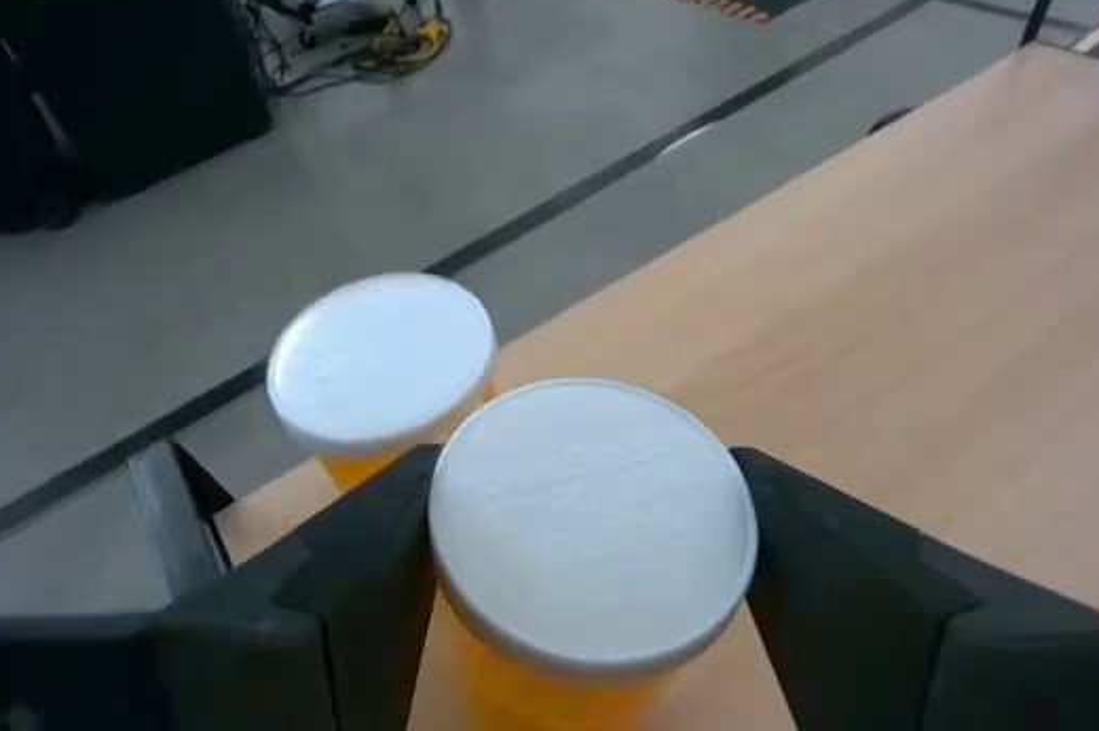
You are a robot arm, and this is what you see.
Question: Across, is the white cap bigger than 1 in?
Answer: Yes

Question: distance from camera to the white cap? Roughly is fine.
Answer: I'd estimate 4 in.

